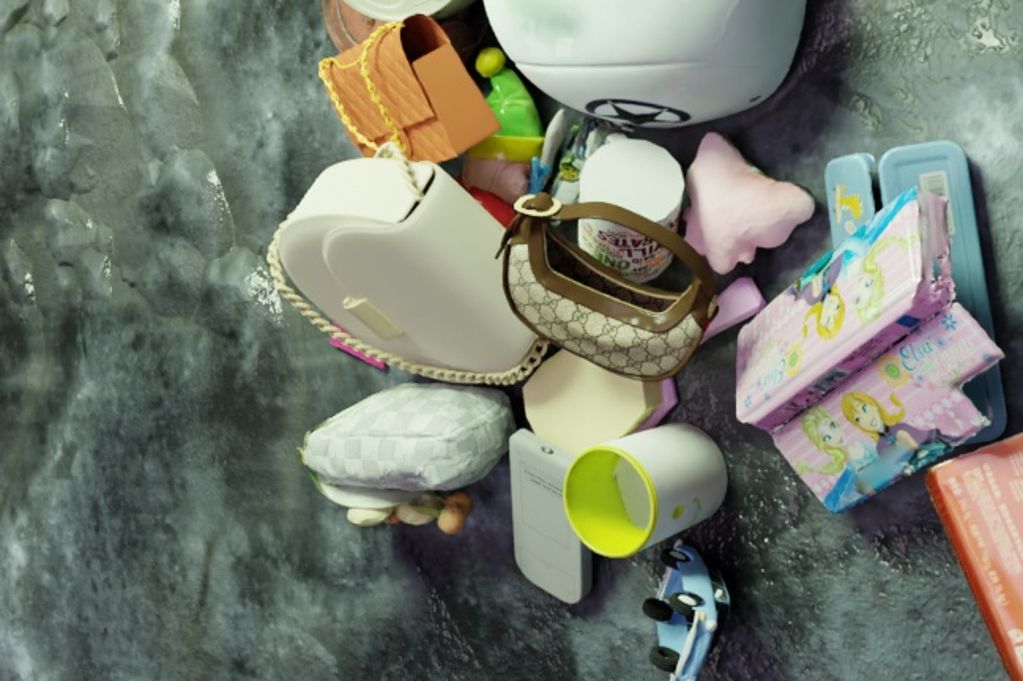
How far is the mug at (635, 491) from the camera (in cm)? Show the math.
Opposite edges: (568, 520), (722, 452)
Real size across the view ≈ 12.7 cm
Size in pixels = √((722 − 568)² + (520 − 452)²) = 168 px
Focal length ≈ 1450 px
Depth = focal length × real size ÷ size in pixels = 1450 × 12.7 ÷ 168 = 109.6 cm
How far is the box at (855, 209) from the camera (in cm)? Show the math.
Opposite edges: (921, 143), (967, 448)
Real size across the view ≈ 21.2 cm
Size in pixels = √((967 − 921)² + (448 − 143)²) = 308 px
Depth = focal length × real size ÷ size in pixels = 1450 × 21.2 ÷ 308 = 99.8 cm
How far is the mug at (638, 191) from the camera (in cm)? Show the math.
Opposite edges: (631, 137), (631, 281)
Real size across the view ≈ 10.8 cm
Size in pixels = 281 − 137 = 144 px
Depth = focal length × real size ÷ size in pixels = 1450 × 10.8 ÷ 144 = 108.8 cm
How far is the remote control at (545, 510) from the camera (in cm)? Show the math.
Opposite edges: (546, 441), (556, 598)
Real size across the view ≈ 12.8 cm
Size in pixels = √((556 − 546)² + (598 − 441)²) = 157 px
Depth = focal length × real size ÷ size in pixels = 1450 × 12.8 ÷ 157 = 118.2 cm
